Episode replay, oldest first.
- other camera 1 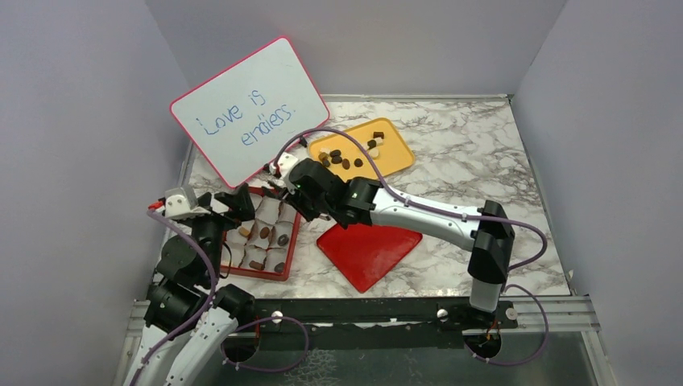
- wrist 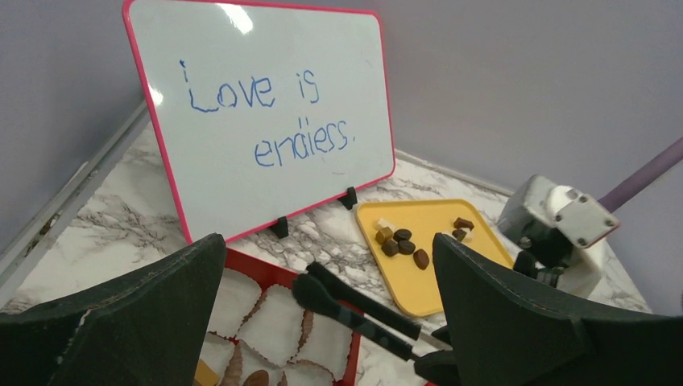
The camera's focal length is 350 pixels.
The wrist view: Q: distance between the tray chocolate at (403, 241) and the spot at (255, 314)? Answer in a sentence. The distance is about 28.3 centimeters.
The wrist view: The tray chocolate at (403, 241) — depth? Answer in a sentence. The depth is 59.9 centimeters.
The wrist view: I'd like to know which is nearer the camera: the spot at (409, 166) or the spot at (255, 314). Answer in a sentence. That's the spot at (255, 314).
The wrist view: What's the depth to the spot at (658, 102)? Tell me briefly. Approximately 72.1 centimeters.
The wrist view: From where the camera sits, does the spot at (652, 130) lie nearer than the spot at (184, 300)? No
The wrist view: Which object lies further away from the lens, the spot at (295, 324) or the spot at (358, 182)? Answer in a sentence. It's the spot at (358, 182).
